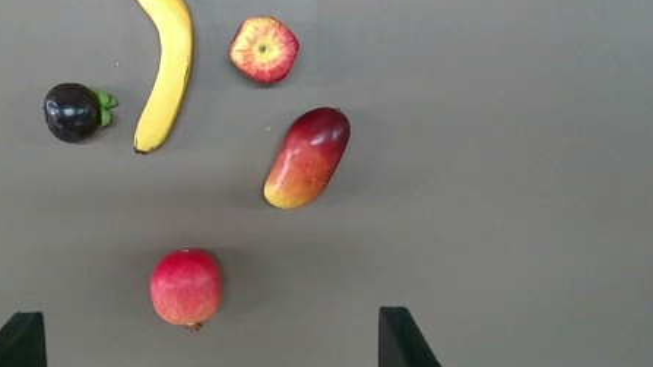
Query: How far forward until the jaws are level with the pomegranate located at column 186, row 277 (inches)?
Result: roughly 16 inches
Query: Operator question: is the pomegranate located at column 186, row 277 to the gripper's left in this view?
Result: yes
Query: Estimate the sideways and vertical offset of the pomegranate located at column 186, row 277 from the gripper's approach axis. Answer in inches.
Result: left 2 inches / down 6 inches
